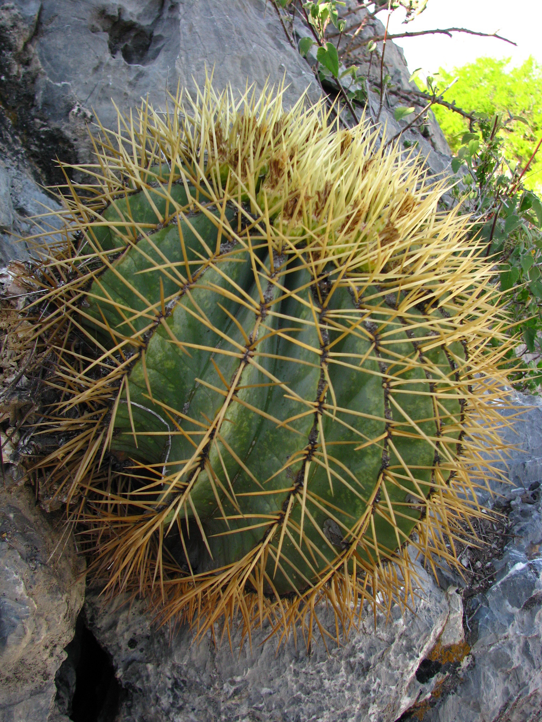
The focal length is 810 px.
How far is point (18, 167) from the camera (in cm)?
51.3
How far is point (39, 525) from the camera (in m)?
0.40
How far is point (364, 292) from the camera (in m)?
0.36
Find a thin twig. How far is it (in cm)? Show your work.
Location: (432, 32)
Edges: (329, 36), (516, 43)
Size in the image = sqrt((516 - 329)**2 + (43 - 36)**2) = 187 px
Actual size ~ 16.0 cm
Depth = focal length * actual size / size in the image = 810 * 16.0 / 187 = 69.3 cm
